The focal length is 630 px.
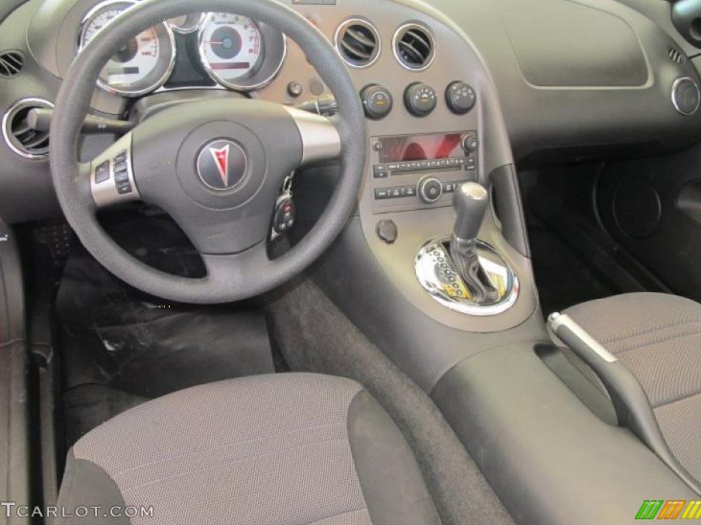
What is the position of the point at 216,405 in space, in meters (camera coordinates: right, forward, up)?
(-0.21, 1.00, -0.23)

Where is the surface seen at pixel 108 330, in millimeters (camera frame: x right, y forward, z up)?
(-614, 1599, -174)

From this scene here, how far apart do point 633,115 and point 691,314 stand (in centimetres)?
62

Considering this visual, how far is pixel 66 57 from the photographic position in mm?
1097

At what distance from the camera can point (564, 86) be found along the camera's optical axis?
5.21ft

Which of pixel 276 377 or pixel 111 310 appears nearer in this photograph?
pixel 276 377

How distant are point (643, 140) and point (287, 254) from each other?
1.22 meters

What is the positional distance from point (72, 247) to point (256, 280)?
785mm

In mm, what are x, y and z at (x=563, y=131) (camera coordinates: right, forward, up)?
(548, 1615, 337)

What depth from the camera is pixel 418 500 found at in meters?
0.92

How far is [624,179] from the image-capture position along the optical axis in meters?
2.01

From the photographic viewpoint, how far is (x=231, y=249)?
3.21ft

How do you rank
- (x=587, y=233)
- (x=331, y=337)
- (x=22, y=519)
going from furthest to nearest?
(x=587, y=233) > (x=331, y=337) > (x=22, y=519)

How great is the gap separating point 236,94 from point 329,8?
0.90 ft

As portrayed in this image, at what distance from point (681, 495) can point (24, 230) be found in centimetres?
131

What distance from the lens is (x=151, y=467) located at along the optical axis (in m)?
0.91

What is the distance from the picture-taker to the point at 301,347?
160cm

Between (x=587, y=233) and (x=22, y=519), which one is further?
(x=587, y=233)

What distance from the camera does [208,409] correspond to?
993 millimetres

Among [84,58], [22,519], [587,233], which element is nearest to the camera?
[84,58]

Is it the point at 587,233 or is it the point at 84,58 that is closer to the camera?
the point at 84,58

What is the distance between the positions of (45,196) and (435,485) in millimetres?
884

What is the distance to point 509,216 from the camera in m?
1.35
